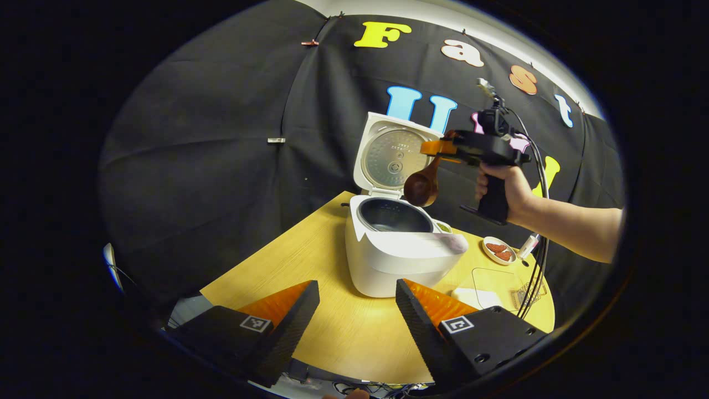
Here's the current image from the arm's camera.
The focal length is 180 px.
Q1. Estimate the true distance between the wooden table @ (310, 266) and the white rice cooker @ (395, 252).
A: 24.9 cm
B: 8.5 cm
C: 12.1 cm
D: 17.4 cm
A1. A

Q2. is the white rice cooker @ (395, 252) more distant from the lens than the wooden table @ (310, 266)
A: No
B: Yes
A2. A

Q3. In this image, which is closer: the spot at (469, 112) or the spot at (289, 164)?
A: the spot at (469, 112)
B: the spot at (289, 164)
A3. A

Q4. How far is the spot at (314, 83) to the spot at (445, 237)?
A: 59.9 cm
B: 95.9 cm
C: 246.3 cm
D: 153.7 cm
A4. B

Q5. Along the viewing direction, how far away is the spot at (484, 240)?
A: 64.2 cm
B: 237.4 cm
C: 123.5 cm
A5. A

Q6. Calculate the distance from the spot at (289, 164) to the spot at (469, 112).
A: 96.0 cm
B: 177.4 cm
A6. A

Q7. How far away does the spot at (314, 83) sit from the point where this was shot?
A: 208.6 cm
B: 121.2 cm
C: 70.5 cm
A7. C

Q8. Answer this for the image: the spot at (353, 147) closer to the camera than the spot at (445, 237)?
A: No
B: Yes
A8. A

